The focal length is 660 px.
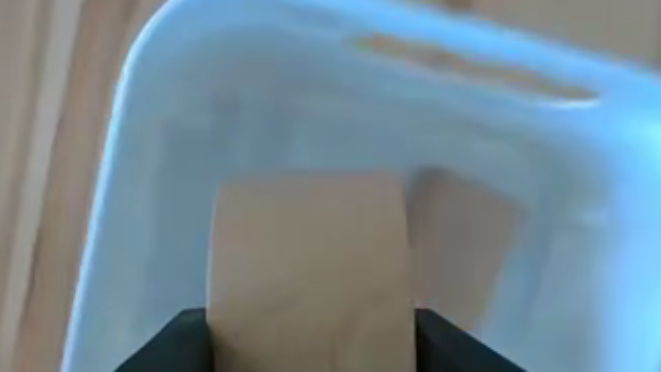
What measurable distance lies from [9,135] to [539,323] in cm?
17.4

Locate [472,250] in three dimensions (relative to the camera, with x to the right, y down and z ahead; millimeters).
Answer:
(44, 21, 214)

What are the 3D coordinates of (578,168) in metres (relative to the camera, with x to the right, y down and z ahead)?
(0.077, -0.005, 0.221)

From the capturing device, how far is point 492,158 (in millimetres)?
215

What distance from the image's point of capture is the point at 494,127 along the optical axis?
0.704 feet

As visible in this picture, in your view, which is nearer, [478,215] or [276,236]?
[276,236]

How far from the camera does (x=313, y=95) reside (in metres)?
0.200

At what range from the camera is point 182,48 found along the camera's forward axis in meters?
0.190

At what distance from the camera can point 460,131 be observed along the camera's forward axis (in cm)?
21.2

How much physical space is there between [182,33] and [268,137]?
3.9 centimetres

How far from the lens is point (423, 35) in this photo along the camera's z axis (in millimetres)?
206

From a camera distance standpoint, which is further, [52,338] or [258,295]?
[52,338]

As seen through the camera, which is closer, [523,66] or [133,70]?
[133,70]

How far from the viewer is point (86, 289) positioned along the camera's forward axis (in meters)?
0.186

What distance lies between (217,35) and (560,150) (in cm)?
11.3

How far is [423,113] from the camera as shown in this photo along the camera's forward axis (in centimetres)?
20.9

